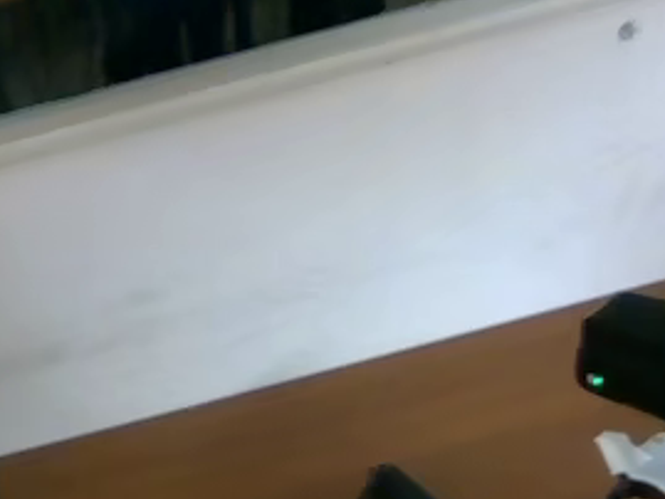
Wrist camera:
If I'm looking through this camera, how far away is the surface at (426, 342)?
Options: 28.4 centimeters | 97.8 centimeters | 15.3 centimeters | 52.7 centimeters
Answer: 97.8 centimeters
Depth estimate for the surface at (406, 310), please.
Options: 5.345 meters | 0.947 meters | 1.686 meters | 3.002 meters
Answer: 0.947 meters
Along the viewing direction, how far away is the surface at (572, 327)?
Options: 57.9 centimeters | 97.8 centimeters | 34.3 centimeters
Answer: 97.8 centimeters
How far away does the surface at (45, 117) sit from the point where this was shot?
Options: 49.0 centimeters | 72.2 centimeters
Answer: 72.2 centimeters
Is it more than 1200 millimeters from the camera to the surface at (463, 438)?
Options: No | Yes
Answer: No
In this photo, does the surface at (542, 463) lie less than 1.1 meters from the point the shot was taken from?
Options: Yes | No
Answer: Yes
